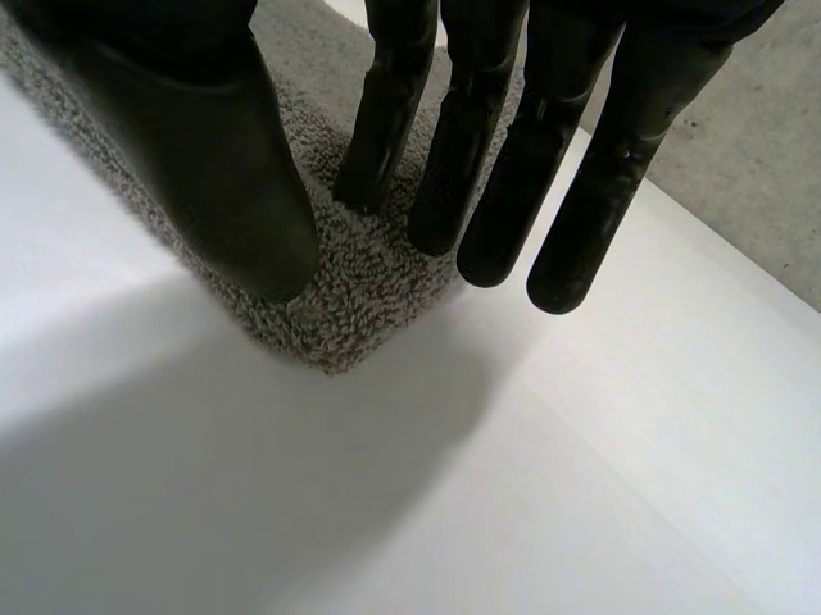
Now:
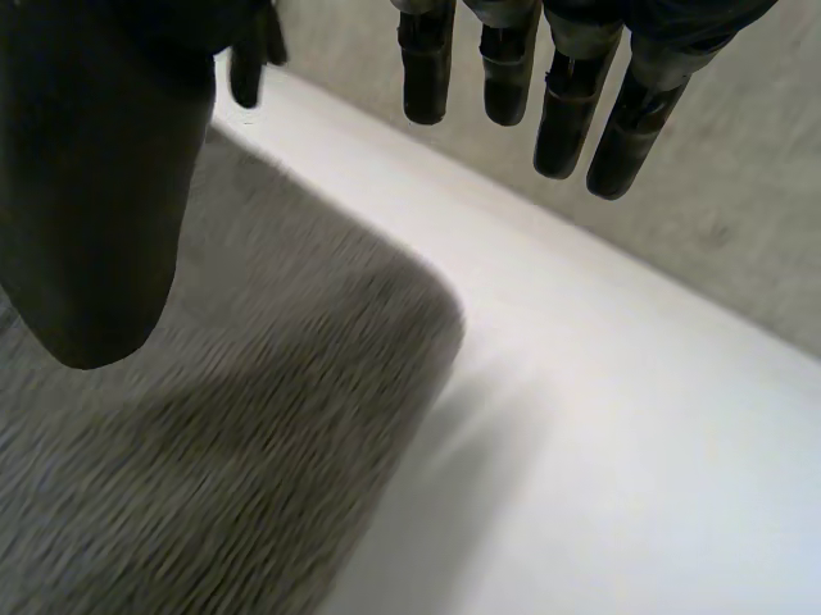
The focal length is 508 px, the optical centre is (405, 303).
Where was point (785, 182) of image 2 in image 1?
[765, 76]
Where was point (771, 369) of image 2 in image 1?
[708, 253]
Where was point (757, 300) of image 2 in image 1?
[712, 199]
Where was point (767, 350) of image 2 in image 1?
[709, 242]
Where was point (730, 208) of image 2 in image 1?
[706, 99]
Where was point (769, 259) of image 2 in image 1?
[731, 157]
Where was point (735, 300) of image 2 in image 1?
[691, 197]
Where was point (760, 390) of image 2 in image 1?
[691, 261]
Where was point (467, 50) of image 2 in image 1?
out of view
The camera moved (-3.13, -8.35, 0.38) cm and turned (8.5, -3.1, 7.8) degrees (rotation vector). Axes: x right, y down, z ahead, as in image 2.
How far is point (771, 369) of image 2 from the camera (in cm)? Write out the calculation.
Same point in image 1: (708, 253)
Lens distortion: small
With the camera's turn undone = (708, 253) rotated by (-8.5, 3.1, -7.8) degrees = (738, 284)
Shift in y = 284 - 369 = -85 px
Pixels from centre = 284 - 303 = -19 px
Depth = (focal length * move down - pixels from centre * move ahead) / shift = (508 * (-8.35) - (-19) * 0.38) / (-85) = (-4241.8 - (-7.22)) / (-85) = -4234.58 / (-85) = 49.8 cm
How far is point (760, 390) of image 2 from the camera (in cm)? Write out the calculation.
Same point in image 1: (691, 261)
Lens distortion: small
With the camera's turn undone = (691, 261) rotated by (-8.5, 3.1, -7.8) degrees = (723, 295)
Shift in y = 295 - 390 = -95 px
Pixels from centre = 295 - 303 = -8 px
Depth = (focal length * move down - pixels from centre * move ahead) / shift = (508 * (-8.35) - (-8) * 0.38) / (-95) = (-4241.8 - (-3.04)) / (-95) = -4238.76 / (-95) = 44.6 cm
